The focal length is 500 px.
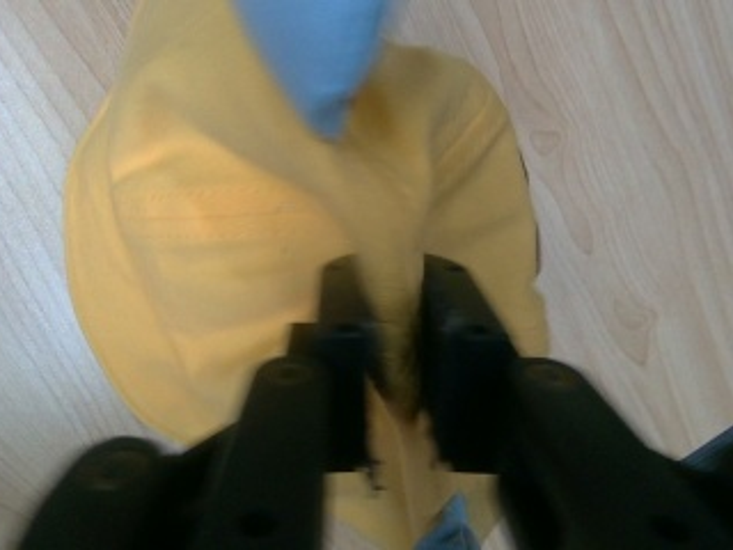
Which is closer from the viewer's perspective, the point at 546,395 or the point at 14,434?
the point at 546,395

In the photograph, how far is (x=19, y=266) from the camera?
184 mm

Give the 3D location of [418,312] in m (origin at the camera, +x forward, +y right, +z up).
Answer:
(0.099, 0.010, -0.007)

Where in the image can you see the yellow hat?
(200, 230)

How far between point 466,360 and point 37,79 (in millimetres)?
191

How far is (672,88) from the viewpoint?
24.7 cm

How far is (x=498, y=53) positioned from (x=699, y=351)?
0.619ft

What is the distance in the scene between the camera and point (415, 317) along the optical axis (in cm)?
9.9

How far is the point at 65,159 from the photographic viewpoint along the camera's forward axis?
0.184m

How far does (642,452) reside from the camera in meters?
0.058

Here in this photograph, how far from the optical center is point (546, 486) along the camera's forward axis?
56 mm

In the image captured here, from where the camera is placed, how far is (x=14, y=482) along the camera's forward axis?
0.193 m

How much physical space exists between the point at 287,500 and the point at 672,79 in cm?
27.5

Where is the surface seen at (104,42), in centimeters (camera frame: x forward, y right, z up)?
(18.2, -9.9, 8.8)

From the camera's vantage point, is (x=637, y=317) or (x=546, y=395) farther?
(x=637, y=317)

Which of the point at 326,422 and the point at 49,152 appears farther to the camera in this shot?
the point at 49,152

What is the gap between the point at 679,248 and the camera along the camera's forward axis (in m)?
0.260
